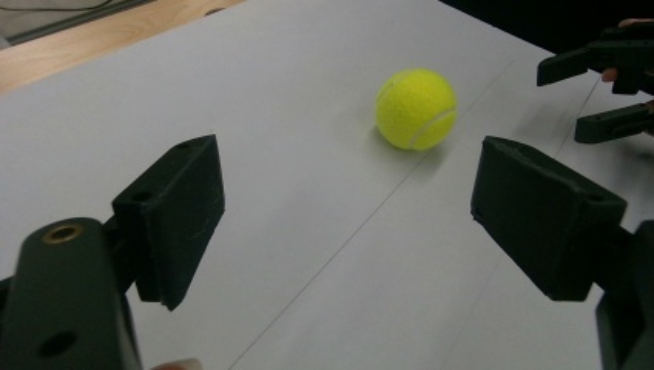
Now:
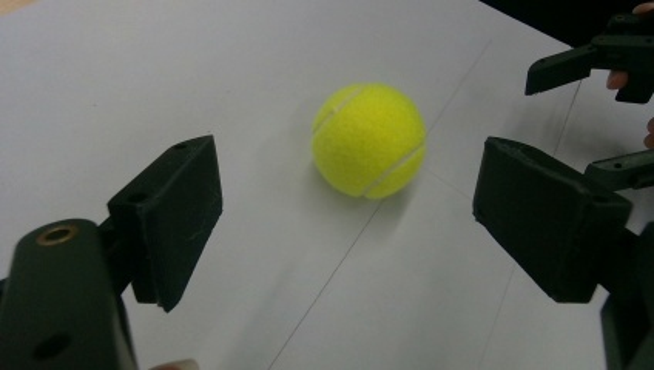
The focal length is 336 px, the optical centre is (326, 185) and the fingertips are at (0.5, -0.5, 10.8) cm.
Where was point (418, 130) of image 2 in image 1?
[452, 97]
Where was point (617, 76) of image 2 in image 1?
[609, 70]
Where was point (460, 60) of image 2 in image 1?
[487, 71]
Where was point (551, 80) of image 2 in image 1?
[557, 74]
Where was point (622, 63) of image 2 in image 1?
[611, 62]
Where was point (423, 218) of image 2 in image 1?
[454, 172]
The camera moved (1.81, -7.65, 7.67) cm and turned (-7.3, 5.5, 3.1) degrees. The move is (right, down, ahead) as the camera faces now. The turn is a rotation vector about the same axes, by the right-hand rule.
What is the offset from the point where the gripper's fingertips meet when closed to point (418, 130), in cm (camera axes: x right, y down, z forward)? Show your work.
Same point in image 1: (452, 97)
Lens distortion: small
With the camera's turn undone = (452, 97) rotated by (7.3, -5.5, -3.1) degrees = (415, 47)
Shift in y = 47 - 130 = -83 px
Pixels from centre = 47 - 185 = -138 px
Depth = (focal length * move down - pixels from centre * move ahead) / shift = (336 * (-7.65) - (-138) * 7.67) / (-83) = (-2570.4 - (-1058.46)) / (-83) = -1511.94 / (-83) = 18.2 cm
Right of the camera = (x - centre x) * depth / focal length = (418 - 326) * 18.2 / 336 = 5.0 cm
Down from the camera = (y - centre y) * depth / focal length = (130 - 185) * 18.2 / 336 = -3.0 cm
From the fingertips = (right, down, depth) - fingertips = (5.0, -3.0, 18.2) - (0.5, -0.5, 10.8) = (4.5, -2.5, 7.4) cm
Would the fingertips close on that exact spot? no
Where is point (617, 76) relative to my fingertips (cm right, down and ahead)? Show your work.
Same point in image 1: (609, 70)
Lens distortion: small
With the camera's turn undone = (609, 70) rotated by (7.3, -5.5, -3.1) degrees = (564, 16)
Shift in y = 16 - 76 = -60 px
Pixels from centre = 16 - 185 = -169 px
Depth = (focal length * move down - pixels from centre * move ahead) / shift = (336 * (-7.65) - (-169) * 7.67) / (-60) = (-2570.4 - (-1296.23)) / (-60) = -1274.17 / (-60) = 21.2 cm
Right of the camera: about 18.6 cm
Down from the camera: about -7.0 cm
From the fingertips = (right, down, depth) - fingertips = (18.6, -7.0, 21.2) - (0.5, -0.5, 10.8) = (18.1, -6.5, 10.4) cm
Would the fingertips close on that exact spot? no
